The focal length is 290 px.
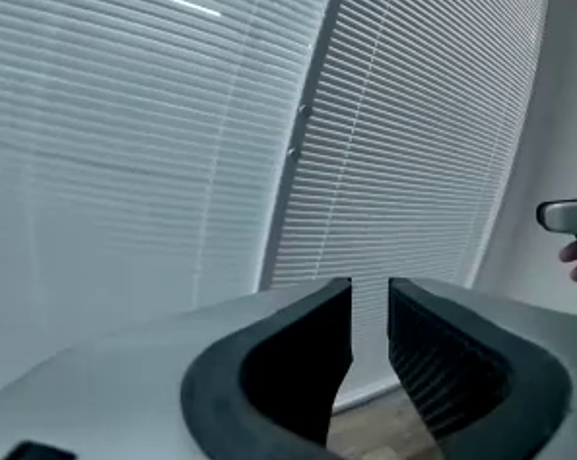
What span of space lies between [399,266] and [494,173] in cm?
65.4

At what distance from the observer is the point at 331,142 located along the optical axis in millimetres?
783

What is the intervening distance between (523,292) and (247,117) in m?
1.60

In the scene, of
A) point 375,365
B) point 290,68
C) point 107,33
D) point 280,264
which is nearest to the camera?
point 107,33

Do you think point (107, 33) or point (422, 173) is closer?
point (107, 33)

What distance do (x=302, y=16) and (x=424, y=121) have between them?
0.54 meters

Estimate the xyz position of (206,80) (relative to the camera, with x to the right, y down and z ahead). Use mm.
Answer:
(-198, -322, 611)

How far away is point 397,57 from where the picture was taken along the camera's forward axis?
722mm

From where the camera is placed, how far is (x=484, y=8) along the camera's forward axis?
73.0 cm

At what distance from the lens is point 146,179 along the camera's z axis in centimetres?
66.9

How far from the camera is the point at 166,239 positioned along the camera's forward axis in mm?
748

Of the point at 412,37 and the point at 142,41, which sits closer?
the point at 142,41

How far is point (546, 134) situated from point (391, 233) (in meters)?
1.07

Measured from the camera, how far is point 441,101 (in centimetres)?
85.2

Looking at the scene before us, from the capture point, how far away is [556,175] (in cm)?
108.9

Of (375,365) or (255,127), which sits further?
(375,365)

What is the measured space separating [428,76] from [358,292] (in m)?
0.81

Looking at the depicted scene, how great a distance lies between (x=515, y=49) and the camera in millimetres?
871

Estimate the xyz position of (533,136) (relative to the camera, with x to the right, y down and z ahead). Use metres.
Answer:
(1.210, -0.400, 1.081)

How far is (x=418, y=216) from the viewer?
3.415ft

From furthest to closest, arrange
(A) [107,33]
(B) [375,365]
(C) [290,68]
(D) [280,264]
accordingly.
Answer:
(B) [375,365] → (D) [280,264] → (C) [290,68] → (A) [107,33]

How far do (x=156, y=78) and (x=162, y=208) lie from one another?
0.30 meters

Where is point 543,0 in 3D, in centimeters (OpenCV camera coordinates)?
(126.8, -110.7, 80.2)
